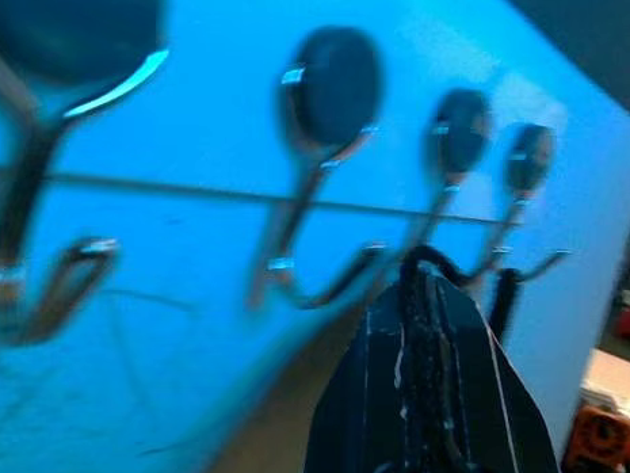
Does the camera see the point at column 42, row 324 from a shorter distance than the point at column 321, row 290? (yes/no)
Yes
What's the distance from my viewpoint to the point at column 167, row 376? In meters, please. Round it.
The point at column 167, row 376 is at a depth of 0.09 meters.
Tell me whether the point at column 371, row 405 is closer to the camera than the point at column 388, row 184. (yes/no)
Yes
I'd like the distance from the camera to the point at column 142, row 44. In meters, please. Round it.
Along the camera's viewing axis, the point at column 142, row 44 is 0.06 meters out.
